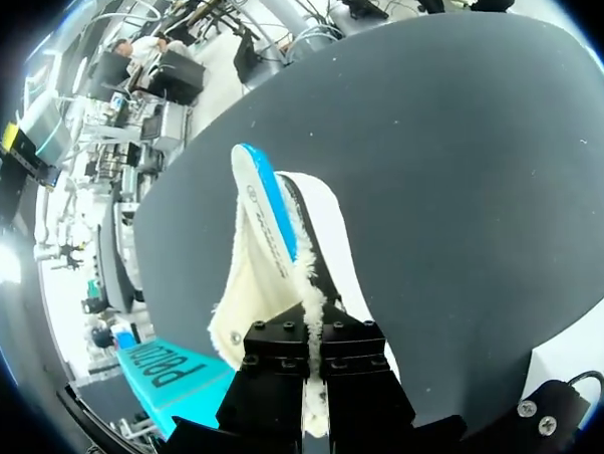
Q1. How far is point column 414, row 84 from me, looking through this camera in cm? Just the number.
A1. 14

Q2. Give me the range from the camera to point column 141, row 166. Give it in cm. Just the number.
A2. 162

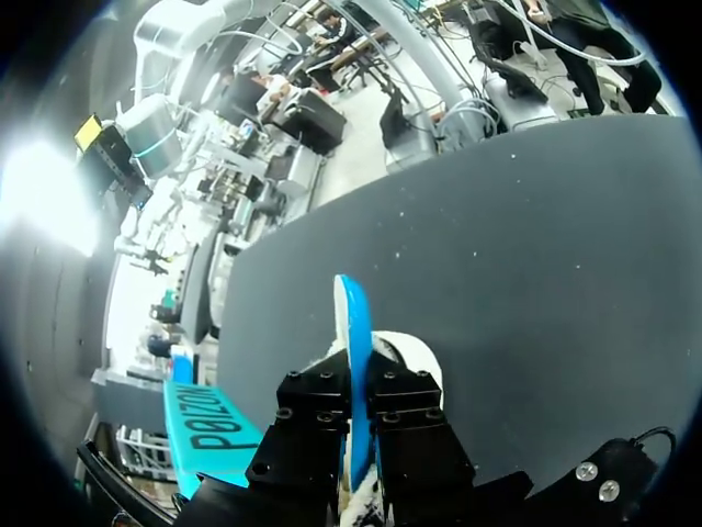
Q3. How far is point column 341, row 120 from me, looking through this camera in cm? Just the number.
A3. 199

Q4. Give me the range from the camera to point column 218, row 245. Give it in cm. Just the number.
A4. 106

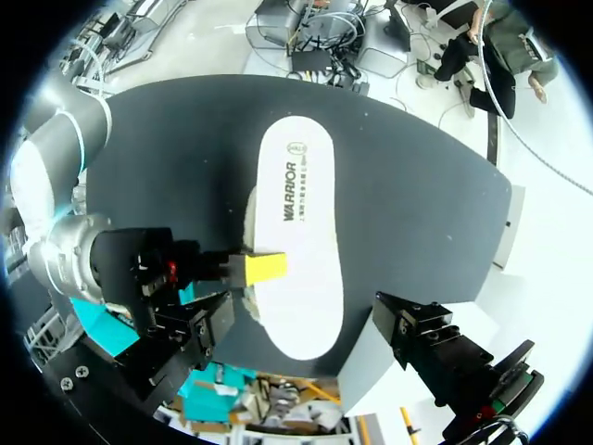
Q5. How far is point column 298, row 174 from me, looking through this camera in cm? Just the number.
A5. 16

Q6. Give me the range from the camera to point column 363, row 179. Give it in cm. Just the number.
A6. 30

